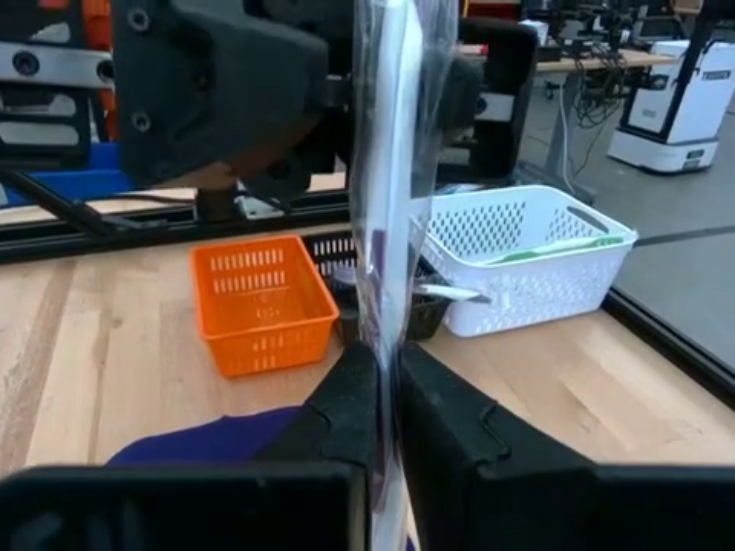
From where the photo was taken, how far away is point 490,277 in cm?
43.1

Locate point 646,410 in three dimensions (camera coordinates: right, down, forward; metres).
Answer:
(0.222, 0.108, 0.409)

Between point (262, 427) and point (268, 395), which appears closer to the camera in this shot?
point (262, 427)

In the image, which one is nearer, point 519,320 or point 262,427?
point 262,427

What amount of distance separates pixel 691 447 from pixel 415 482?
388 mm

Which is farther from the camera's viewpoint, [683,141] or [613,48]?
[683,141]

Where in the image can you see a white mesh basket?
(532, 253)

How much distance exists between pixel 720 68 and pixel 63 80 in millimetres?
3895

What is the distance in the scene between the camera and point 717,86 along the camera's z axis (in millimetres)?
3177

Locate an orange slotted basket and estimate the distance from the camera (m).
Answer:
[264,300], 0.512 m

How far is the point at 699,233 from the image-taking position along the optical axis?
2688mm

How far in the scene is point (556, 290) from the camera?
47.6 cm

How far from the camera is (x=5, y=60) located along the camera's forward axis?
0.419 feet

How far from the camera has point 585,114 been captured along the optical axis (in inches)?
122.56

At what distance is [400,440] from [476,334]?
0.397 meters

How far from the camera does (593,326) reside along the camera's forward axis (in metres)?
0.503

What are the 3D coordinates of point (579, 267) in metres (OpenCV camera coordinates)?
(0.193, -0.008, 0.468)

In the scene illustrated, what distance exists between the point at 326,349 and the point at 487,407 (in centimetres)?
38.3

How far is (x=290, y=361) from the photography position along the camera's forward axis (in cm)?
42.0
